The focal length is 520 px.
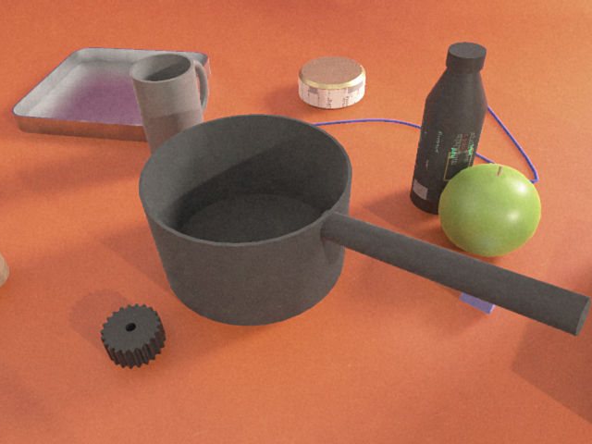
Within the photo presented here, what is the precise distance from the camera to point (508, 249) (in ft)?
1.422

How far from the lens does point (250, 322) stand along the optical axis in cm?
41.3

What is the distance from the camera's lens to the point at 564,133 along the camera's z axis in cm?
60.3

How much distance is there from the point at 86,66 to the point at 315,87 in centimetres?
36.7

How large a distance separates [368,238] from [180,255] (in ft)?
0.448

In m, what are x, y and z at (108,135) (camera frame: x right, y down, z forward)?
(-0.227, -0.105, 0.617)

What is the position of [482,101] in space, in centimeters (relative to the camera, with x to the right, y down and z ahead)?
(15.4, -10.0, 43.5)

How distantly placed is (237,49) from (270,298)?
518 millimetres

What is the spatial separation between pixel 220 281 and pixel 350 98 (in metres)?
0.354

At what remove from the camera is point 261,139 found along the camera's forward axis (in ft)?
1.601

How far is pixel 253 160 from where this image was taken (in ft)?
1.656

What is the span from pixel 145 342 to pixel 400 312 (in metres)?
0.202

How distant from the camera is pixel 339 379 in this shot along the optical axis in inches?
14.99

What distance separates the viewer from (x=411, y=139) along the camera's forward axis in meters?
0.603

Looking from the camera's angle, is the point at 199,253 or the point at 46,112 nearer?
the point at 199,253

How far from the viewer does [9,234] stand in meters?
0.502

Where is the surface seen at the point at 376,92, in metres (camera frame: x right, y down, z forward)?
(0.105, -0.171, 0.685)

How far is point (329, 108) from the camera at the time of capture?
25.58 inches

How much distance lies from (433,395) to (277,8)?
29.24 inches
